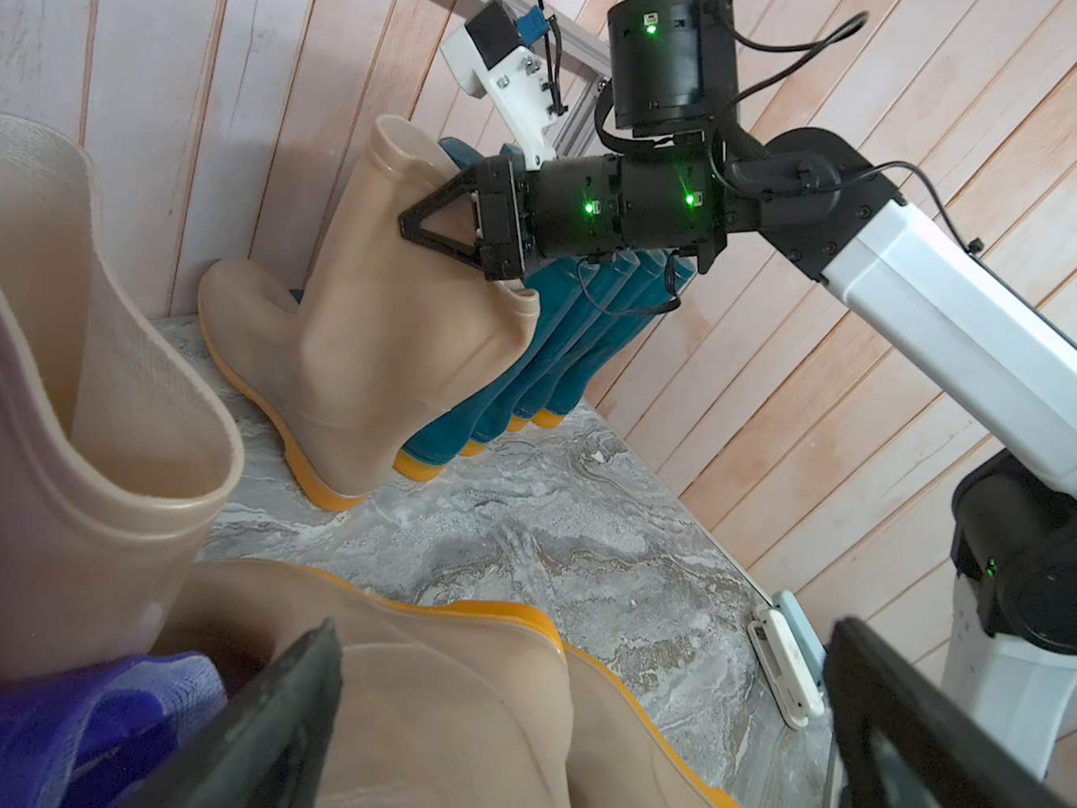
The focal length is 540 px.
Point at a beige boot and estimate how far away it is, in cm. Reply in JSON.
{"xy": [84, 563], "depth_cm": 13.3}
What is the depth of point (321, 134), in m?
0.511
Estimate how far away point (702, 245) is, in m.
0.306
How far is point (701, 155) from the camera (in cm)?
28.5
